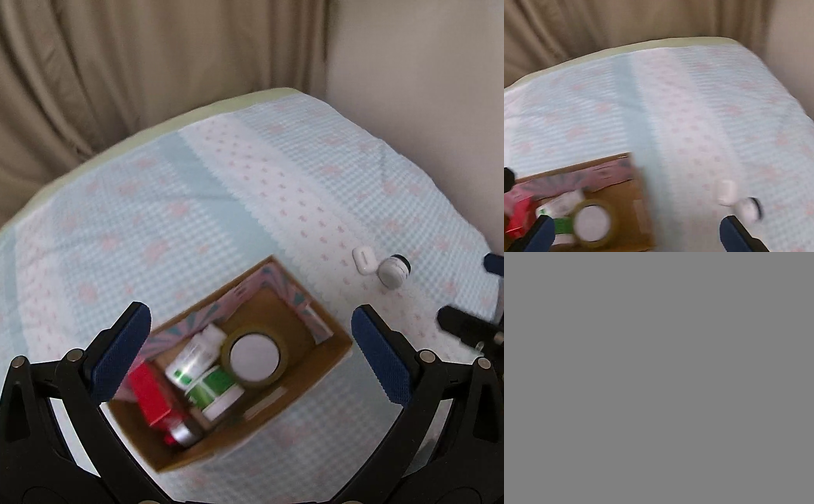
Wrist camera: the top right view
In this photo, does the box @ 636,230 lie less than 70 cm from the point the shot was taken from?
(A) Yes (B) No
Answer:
A
